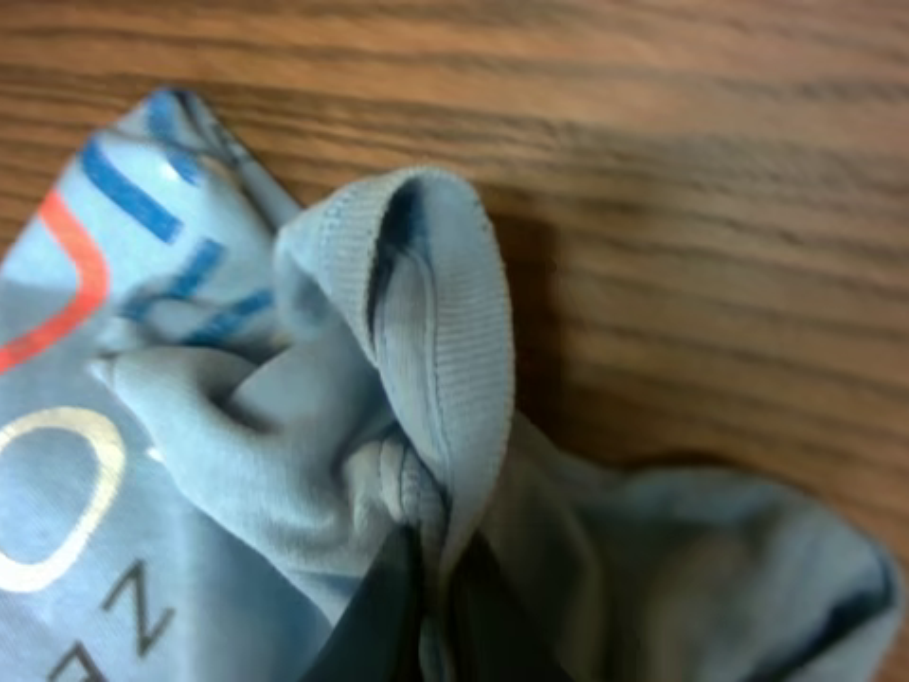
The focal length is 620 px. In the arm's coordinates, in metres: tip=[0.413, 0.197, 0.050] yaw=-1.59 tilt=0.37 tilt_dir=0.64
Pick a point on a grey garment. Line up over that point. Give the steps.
Grey garment: pixel (277, 379)
Spot straight below the gripper: (488, 451)
Offset right in the picture ≈ -0.034 m
Offset up in the picture ≈ 0.024 m
Picture right, in the arm's axes = (cos(yaw), sin(yaw)) = (cos(-1.59), sin(-1.59)) = (-0.019, -1.000)
Picture up, in the arm's axes = (-sin(yaw), cos(yaw)) = (1.000, -0.019)
Move = offset right · picture right + offset up · picture up = -0.034 · (-0.019, -1.000) + 0.024 · (1.000, -0.019) = (0.025, 0.034) m
Goal = tip + move = (0.413, 0.197) + (0.025, 0.034) = (0.438, 0.231) m
Length of the move = √(0.025² + 0.034²) = 0.042 m
Lined up to begin with (within 0.02 m)? 0.042 ≥ 0.02, so no
